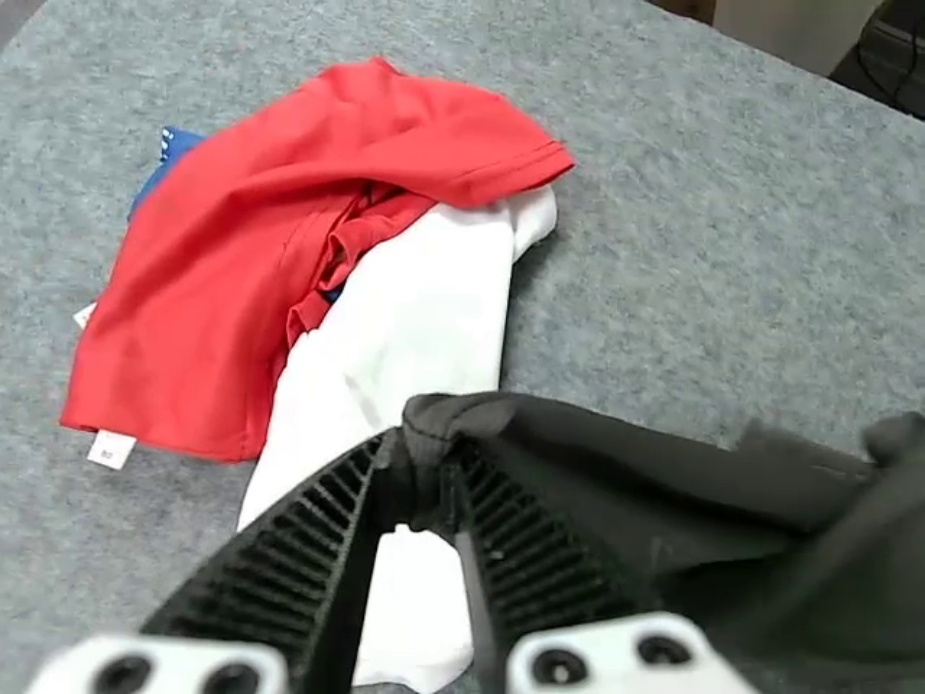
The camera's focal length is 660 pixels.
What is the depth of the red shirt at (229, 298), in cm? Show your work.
Real span ≈ 26.3 cm
Edge pixels: (88, 428), (462, 84)
Span in pixels = √((462 - 88)² + (428 - 84)²) = 508 px
Depth = focal length · real span / span in pixels = 660 · 26.3 / 508 = 34.2 cm
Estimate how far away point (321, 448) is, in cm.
30.7
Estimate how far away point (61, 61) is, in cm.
43.5
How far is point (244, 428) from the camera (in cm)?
31.7
